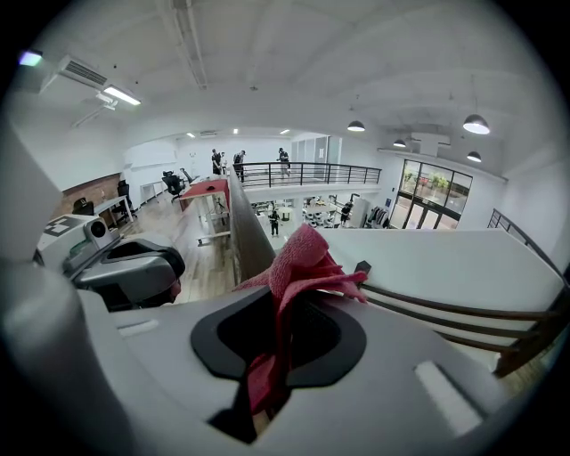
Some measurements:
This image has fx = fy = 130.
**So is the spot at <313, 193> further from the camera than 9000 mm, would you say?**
no

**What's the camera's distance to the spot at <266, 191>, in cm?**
439.8

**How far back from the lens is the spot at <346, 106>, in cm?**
313.0

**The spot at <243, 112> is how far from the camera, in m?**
3.046

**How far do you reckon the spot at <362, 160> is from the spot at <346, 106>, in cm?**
274.5

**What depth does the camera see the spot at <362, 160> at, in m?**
5.216

